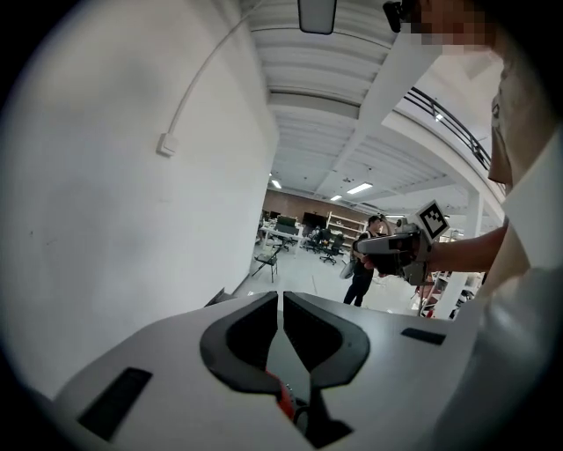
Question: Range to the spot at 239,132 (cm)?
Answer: 106.2 cm.

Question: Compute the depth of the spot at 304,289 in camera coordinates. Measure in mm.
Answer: 2672 mm.

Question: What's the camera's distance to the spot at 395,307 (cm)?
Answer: 236.2 cm.

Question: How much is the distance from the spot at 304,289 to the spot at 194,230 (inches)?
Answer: 99.0 in.

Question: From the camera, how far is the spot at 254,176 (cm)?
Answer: 174.7 cm.

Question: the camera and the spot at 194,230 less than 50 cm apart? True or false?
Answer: False.

